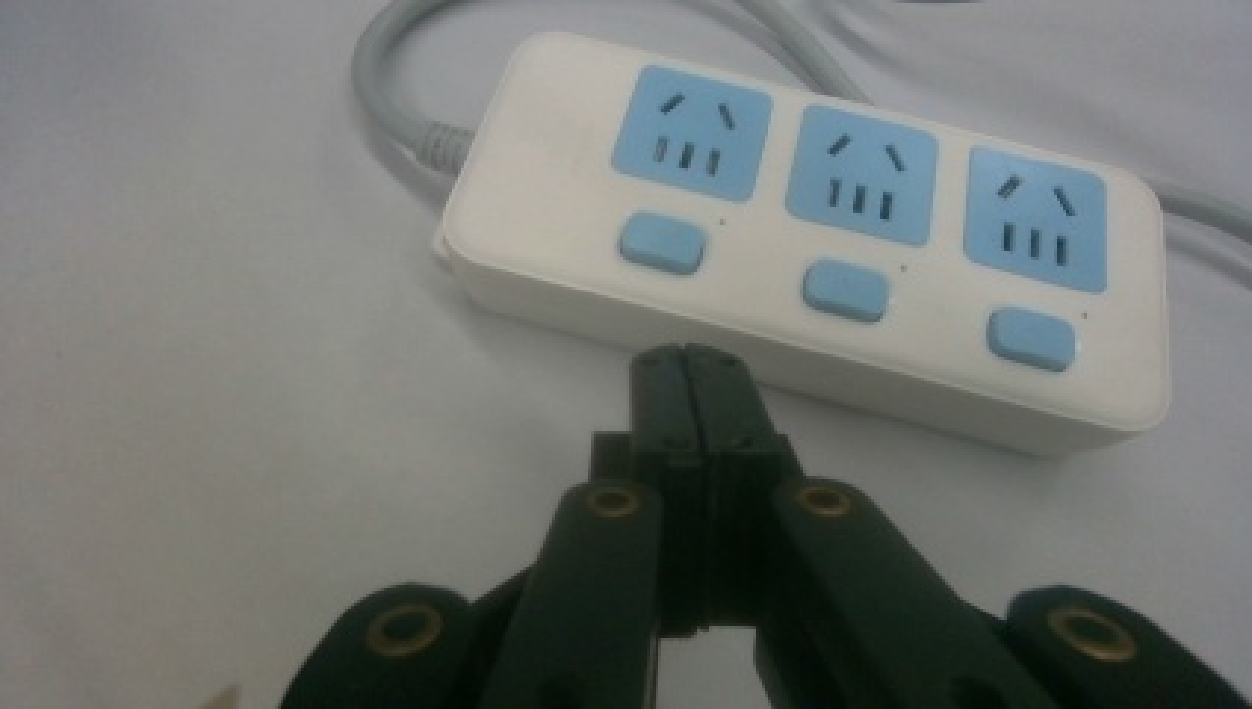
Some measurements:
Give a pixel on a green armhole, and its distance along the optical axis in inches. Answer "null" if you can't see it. null
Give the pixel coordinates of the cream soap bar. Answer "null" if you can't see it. null
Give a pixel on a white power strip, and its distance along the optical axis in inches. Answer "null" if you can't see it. x=828, y=223, 5.9 inches
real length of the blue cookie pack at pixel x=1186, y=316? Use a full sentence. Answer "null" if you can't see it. null
